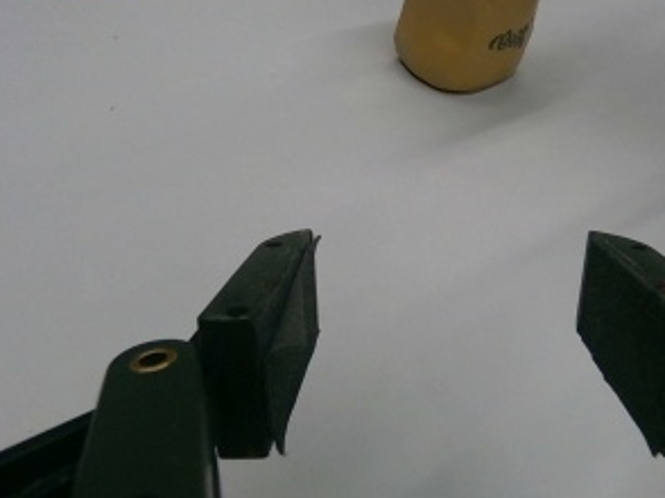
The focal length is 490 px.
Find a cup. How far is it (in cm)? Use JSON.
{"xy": [467, 30], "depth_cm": 27.2}
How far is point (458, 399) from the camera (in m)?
0.172
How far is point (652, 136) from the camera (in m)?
0.306
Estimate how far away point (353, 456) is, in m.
0.154
